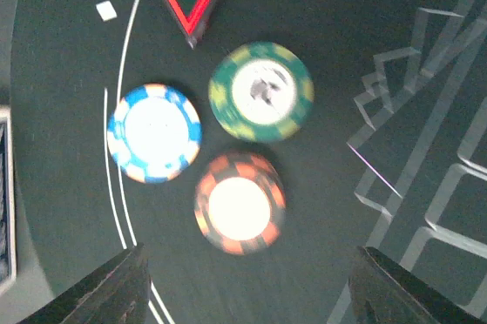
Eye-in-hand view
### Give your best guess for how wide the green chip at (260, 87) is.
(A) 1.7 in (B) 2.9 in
A

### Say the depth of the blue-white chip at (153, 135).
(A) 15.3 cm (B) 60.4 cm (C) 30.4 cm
A

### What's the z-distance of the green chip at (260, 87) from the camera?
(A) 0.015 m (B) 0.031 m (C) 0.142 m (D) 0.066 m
C

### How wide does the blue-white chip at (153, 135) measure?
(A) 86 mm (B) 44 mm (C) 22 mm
B

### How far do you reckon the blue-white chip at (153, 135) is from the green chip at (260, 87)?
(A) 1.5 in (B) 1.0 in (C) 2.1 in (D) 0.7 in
C

